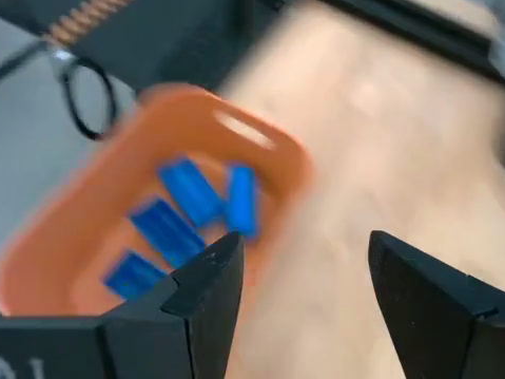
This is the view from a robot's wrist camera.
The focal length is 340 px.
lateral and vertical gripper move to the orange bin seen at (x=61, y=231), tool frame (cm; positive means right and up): (-15.6, -4.9)
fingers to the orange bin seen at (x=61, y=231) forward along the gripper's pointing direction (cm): 11.1
